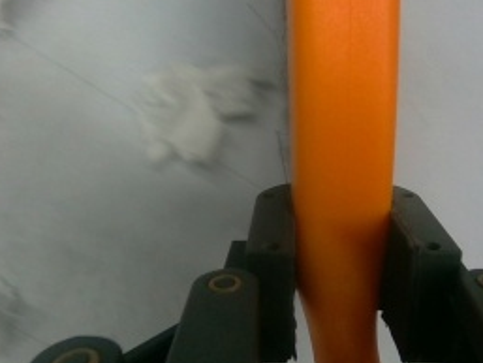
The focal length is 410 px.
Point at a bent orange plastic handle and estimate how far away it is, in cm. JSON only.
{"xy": [341, 0], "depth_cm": 7.8}
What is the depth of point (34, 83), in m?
0.140
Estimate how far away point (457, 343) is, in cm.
7.3
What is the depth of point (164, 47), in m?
0.145
